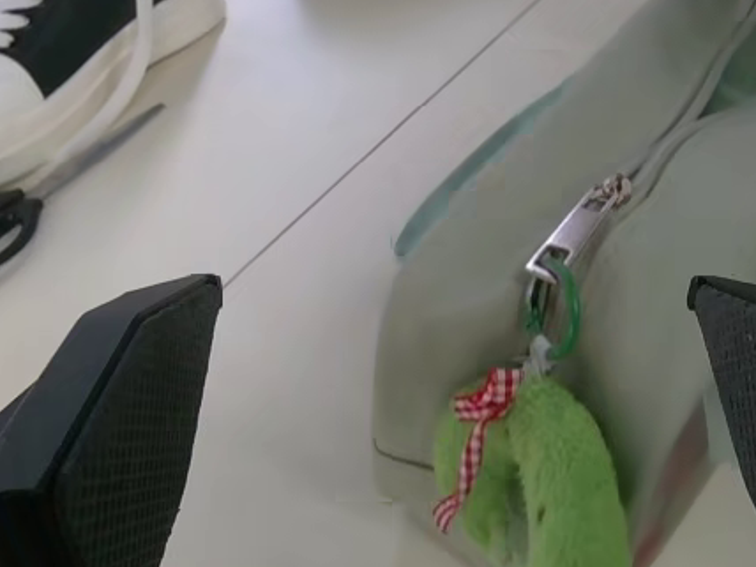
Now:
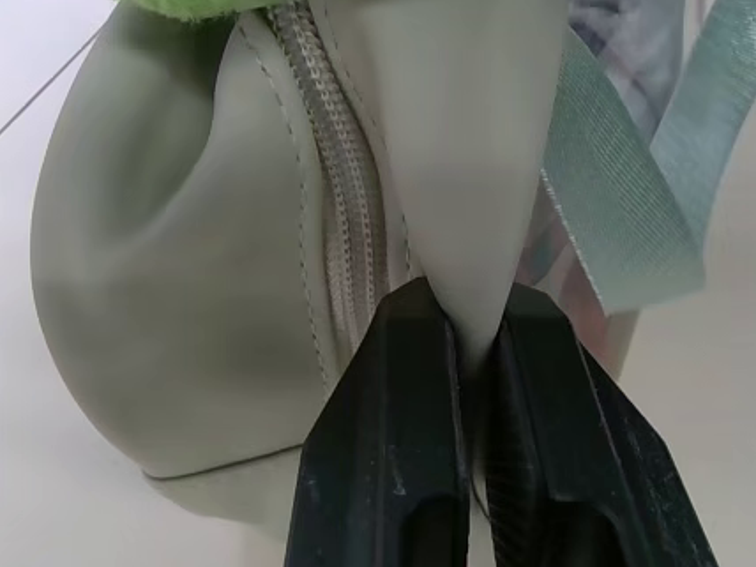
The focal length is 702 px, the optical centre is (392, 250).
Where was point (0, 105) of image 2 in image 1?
[270, 223]
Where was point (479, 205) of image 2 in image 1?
[702, 371]
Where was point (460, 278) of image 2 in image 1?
[688, 406]
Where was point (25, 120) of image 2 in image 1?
[289, 237]
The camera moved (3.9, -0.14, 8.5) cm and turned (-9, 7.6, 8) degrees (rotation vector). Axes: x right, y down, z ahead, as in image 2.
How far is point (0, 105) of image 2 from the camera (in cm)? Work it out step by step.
In image 1: (270, 223)
Lens distortion: small
Without the rotation = (270, 223) rotated by (9, -7.6, -8) degrees = (158, 133)
Disparity in x = 158 - 0 = 158 px
Pixels from centre = 158 - 392 = -234 px
Depth = (focal length × move right - pixels from centre × move ahead) / disparity = (702 × 3.9 - (-234) × 8.5) / 158 = (2737.8 - (-1989)) / 158 = 4726.8 / 158 = 29.9 cm
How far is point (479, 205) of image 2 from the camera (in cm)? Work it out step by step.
In image 1: (702, 371)
Lens distortion: small
Without the rotation = (702, 371) rotated by (9, -7.6, -8) degrees = (599, 221)
Disparity in x = 599 - 479 = 120 px
Pixels from centre = 599 - 392 = 207 px
Depth = (focal length × move right - pixels from centre × move ahead) / disparity = (702 × 3.9 - 207 × 8.5) / 120 = (2737.8 - 1759.5) / 120 = 978.3 / 120 = 8.2 cm
